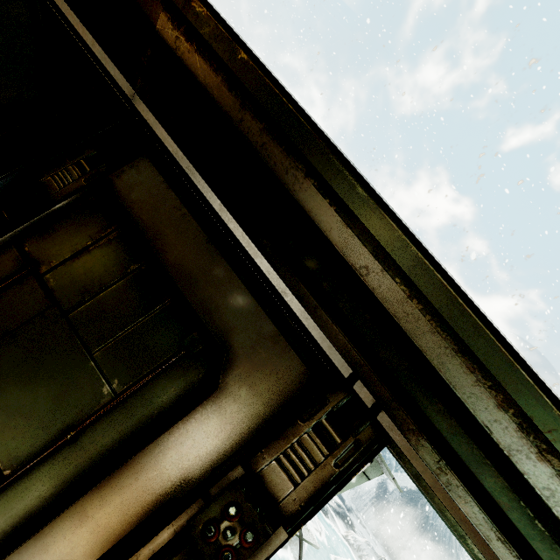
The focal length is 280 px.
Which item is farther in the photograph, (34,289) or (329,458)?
(34,289)

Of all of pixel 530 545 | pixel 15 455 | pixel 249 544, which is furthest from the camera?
pixel 15 455

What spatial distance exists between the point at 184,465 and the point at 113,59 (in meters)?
1.96

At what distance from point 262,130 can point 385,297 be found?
80 cm

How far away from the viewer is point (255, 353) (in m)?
1.25

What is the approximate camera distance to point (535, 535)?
0.99 meters

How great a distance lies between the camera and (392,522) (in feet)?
117

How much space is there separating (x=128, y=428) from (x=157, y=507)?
0.32 meters

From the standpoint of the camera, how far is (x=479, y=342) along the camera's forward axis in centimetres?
92

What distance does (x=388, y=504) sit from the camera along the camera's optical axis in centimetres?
3719

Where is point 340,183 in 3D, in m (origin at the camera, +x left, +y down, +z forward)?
(-0.22, -0.35, 1.01)

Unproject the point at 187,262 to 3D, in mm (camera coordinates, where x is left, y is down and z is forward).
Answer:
(432, -80, 1312)

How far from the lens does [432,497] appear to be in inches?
45.6

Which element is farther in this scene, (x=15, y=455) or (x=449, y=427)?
(x=15, y=455)

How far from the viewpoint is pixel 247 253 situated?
1316 mm

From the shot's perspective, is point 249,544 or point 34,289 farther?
point 34,289

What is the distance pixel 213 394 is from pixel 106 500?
1.82 feet

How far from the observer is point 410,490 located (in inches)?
1566

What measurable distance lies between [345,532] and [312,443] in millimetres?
27636

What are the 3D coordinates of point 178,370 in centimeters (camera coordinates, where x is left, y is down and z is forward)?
(45, 40, 124)

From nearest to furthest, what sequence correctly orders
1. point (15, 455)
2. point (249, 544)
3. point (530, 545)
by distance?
point (249, 544) → point (530, 545) → point (15, 455)

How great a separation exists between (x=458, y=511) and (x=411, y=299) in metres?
0.89

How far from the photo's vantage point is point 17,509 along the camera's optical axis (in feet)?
3.59
